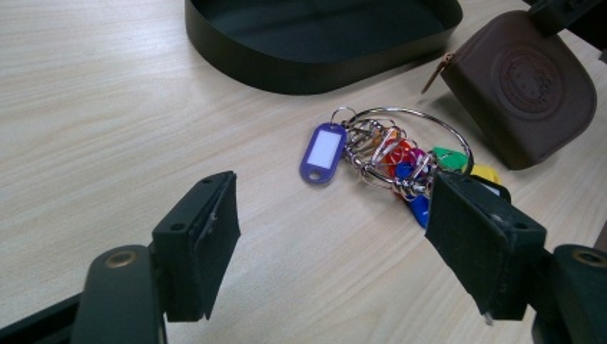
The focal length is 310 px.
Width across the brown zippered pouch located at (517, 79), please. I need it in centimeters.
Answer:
9.0cm
